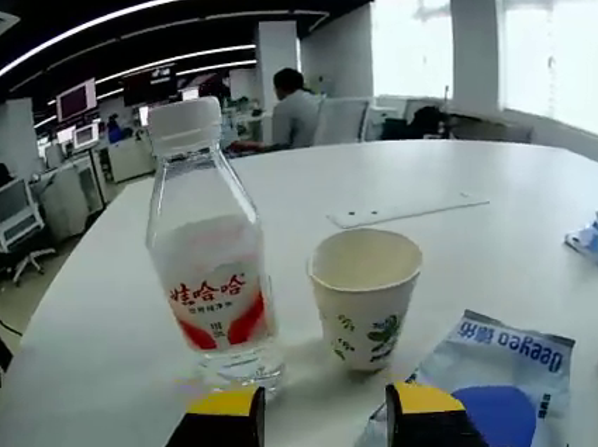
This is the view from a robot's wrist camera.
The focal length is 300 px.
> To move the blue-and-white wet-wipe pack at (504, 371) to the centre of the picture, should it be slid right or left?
left
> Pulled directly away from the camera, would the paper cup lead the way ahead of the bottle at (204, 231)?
yes
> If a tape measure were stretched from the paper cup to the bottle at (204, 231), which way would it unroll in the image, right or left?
left
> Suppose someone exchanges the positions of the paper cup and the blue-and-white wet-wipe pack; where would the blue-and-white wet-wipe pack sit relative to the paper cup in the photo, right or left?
left
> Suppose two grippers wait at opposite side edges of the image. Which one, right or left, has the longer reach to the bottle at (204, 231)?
right
